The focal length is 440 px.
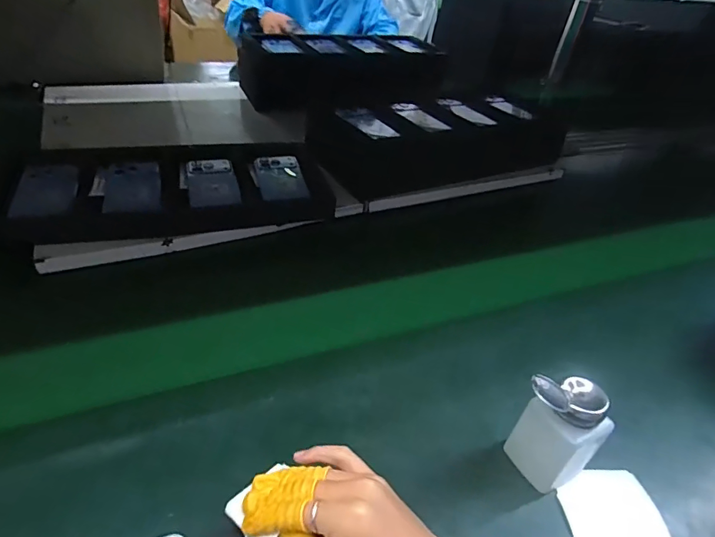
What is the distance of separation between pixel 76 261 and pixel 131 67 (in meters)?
0.836

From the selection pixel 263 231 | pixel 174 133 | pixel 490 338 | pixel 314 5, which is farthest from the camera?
pixel 314 5

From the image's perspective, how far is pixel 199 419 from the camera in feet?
1.327

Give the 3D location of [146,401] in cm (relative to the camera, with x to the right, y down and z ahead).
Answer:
(-19.9, 12.6, 40.8)

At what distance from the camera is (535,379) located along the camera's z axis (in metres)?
0.345

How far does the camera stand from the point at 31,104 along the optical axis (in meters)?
1.071

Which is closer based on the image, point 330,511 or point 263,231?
point 330,511

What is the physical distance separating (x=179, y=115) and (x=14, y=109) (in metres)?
0.374

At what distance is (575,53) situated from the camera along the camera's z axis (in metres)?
2.126

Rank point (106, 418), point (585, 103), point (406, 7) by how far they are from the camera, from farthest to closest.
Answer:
point (585, 103), point (406, 7), point (106, 418)

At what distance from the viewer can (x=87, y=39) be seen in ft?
3.479

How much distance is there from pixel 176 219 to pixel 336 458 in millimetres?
482

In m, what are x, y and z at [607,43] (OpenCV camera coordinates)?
(1.158, -1.041, 2.088)

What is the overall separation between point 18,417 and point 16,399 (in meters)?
0.018

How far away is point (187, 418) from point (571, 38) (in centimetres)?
171.1

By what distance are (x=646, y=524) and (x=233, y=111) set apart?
3.783 ft

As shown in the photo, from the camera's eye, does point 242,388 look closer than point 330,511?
No

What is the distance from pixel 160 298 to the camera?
682 mm

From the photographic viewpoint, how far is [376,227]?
80.5cm

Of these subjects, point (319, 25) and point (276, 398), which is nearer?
point (276, 398)

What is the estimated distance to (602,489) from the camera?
15.90 inches

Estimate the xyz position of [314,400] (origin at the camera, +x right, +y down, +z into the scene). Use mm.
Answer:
(-44, 136, 448)

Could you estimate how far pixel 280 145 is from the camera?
813 millimetres
